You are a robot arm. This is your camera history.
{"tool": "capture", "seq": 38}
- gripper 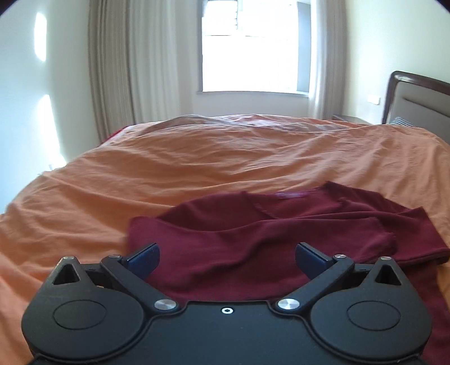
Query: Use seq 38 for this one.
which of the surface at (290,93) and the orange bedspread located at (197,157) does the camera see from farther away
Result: surface at (290,93)
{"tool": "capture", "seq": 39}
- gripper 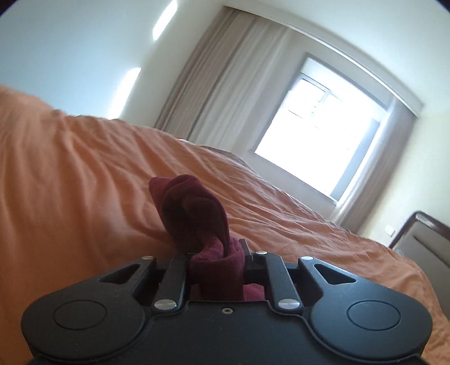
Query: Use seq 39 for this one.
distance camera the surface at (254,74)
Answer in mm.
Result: 2409
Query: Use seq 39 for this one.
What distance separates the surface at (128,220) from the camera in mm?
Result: 261
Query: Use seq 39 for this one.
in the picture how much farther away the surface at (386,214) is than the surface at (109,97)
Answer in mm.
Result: 450
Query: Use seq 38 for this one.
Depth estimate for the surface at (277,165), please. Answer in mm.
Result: 450
